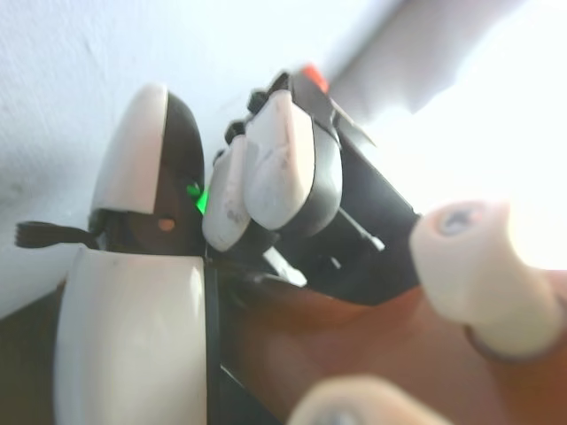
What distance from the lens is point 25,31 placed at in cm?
13.9

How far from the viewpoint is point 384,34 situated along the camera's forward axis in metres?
0.40

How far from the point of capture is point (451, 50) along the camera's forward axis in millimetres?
360

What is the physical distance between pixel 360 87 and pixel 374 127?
67 mm

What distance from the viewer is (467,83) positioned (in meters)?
0.37

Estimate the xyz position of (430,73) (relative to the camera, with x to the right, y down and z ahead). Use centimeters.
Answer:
(16.8, -20.4, 38.6)

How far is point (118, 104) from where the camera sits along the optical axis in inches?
8.84

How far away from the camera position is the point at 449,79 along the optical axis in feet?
1.24

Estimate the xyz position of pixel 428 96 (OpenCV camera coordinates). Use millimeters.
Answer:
(173, -180, 402)

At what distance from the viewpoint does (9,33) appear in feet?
0.44

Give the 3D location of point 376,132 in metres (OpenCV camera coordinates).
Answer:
(0.121, -0.156, 0.484)

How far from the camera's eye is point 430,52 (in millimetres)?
375

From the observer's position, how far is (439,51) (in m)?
0.37
